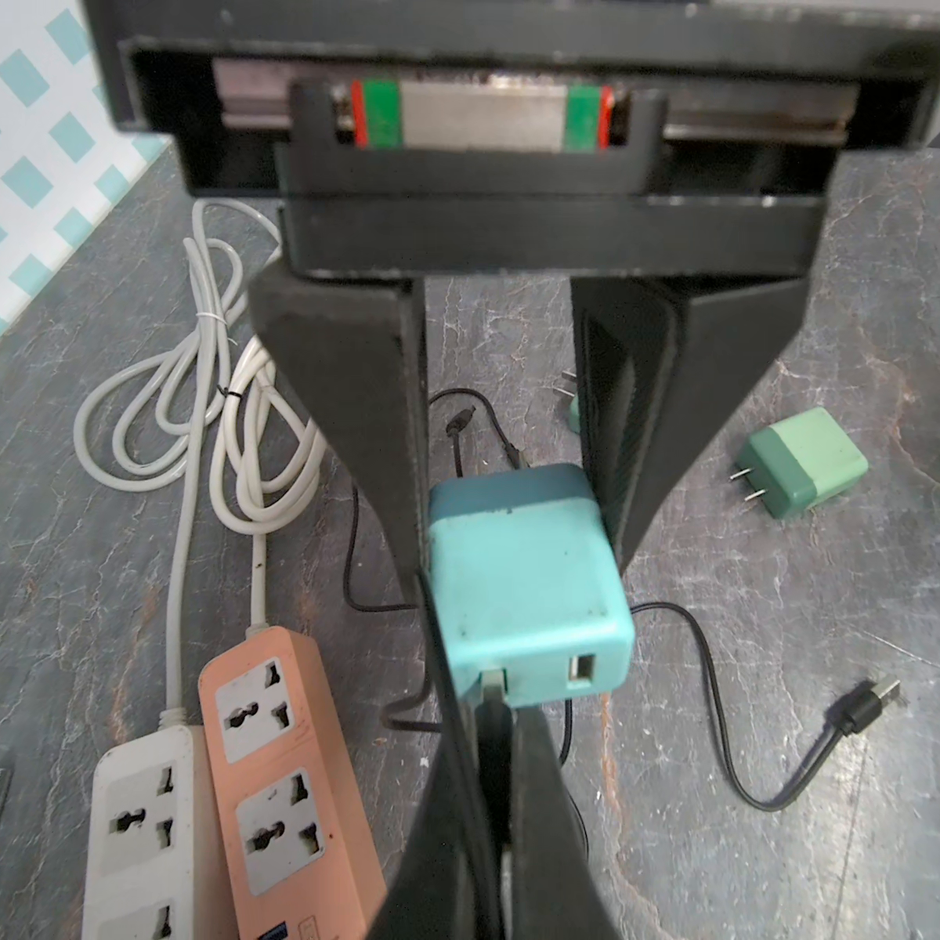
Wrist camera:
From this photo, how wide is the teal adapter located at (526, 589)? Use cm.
It measures about 3.8 centimetres.
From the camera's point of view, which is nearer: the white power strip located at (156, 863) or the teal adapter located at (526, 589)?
Looks like the teal adapter.
